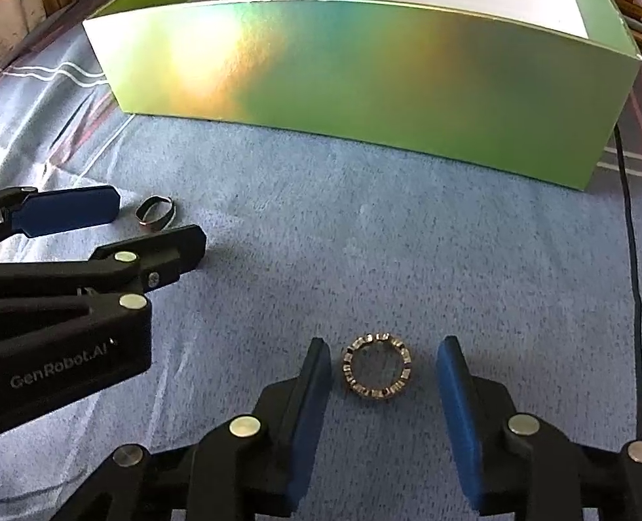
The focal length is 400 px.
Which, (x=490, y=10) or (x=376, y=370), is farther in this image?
(x=490, y=10)

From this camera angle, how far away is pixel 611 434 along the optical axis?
3.89 inches

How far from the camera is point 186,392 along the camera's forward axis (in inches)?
5.22

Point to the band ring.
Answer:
(170,210)

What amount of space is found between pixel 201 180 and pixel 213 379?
0.322 ft

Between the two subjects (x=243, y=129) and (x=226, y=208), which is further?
(x=243, y=129)

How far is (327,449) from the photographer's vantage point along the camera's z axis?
0.116 m

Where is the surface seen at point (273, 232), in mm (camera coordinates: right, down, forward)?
(-20, -12, 165)

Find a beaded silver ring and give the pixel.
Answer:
[377,395]

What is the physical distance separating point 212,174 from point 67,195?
72mm

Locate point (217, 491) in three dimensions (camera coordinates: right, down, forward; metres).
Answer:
(-0.019, 0.040, 0.061)

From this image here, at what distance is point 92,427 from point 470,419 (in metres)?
0.135

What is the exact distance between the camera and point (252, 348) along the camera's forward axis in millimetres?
138

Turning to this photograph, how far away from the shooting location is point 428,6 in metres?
0.115

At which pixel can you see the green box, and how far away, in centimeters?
(365, 86), 15.5 centimeters

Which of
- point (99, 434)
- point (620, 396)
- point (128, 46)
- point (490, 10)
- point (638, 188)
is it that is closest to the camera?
point (620, 396)

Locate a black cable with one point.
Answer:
(631, 243)

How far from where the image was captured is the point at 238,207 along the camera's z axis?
0.572 ft

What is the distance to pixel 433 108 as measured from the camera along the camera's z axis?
0.496 feet

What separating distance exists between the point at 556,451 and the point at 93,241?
0.202m

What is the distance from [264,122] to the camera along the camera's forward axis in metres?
0.196
